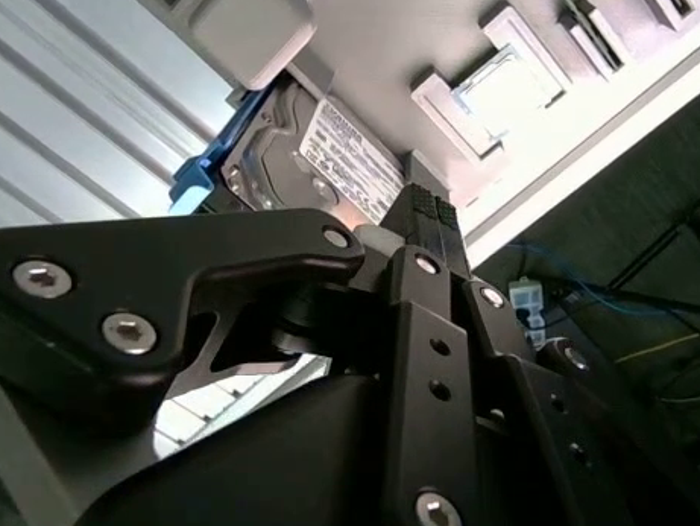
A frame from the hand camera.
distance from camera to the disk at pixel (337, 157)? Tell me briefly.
Approximately 27.2 centimetres.
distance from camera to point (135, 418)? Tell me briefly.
Approximately 7.4 centimetres.
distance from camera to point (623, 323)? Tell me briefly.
Approximately 137.2 centimetres.
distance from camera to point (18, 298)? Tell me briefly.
Approximately 7.1 centimetres.
